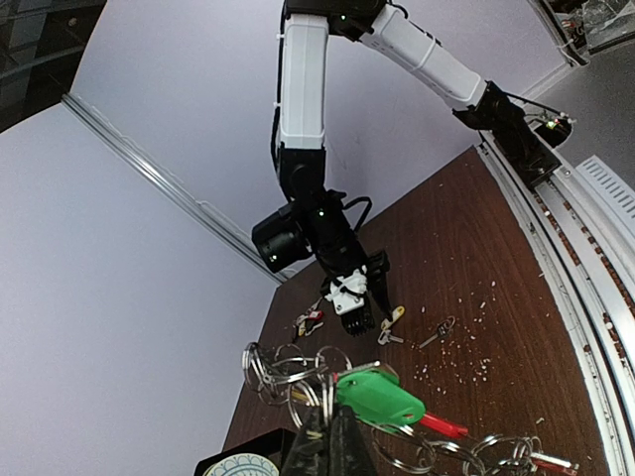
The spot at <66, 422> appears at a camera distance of 0.442 m.
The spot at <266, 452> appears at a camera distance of 0.458 m.
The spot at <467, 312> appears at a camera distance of 0.404 m.
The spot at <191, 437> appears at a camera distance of 0.608 m.
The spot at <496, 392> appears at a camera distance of 0.298 m.
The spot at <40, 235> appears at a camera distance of 0.573 m.
